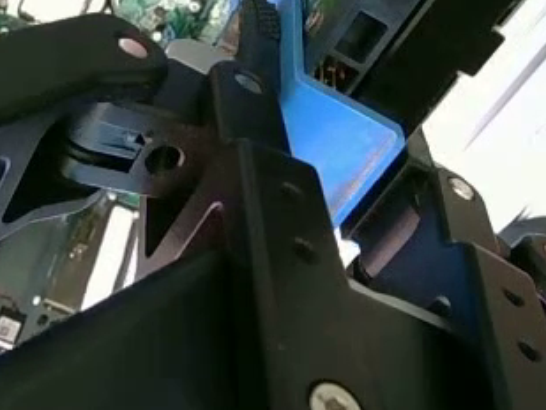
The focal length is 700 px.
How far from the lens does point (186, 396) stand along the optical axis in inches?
2.77

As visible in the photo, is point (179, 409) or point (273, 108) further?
point (273, 108)

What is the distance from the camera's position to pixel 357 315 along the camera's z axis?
0.267 feet

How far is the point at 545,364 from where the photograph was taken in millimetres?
90

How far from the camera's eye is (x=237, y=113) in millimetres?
110

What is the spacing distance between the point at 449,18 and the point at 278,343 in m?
0.079

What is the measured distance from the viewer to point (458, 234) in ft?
0.377

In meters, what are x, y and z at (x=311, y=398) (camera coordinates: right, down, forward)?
(0.004, 0.018, 0.069)

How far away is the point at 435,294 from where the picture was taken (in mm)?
110

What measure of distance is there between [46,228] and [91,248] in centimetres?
3.1

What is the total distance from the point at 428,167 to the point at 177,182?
4.8 centimetres

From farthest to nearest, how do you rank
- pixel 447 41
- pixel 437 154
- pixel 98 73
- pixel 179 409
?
pixel 437 154
pixel 447 41
pixel 98 73
pixel 179 409

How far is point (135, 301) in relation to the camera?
77 mm

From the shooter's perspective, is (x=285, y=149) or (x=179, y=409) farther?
(x=285, y=149)

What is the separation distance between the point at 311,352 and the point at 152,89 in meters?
0.055

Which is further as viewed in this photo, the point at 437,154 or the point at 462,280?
the point at 437,154

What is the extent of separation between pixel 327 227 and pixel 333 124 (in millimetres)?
42

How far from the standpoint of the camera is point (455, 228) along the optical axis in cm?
11.5

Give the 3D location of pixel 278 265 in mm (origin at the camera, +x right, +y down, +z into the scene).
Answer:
(1, 7, 81)

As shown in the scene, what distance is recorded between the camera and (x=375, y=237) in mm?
137

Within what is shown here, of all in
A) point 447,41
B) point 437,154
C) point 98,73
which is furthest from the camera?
point 437,154

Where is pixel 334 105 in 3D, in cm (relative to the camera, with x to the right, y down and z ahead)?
(1.1, -1.8, 12.6)
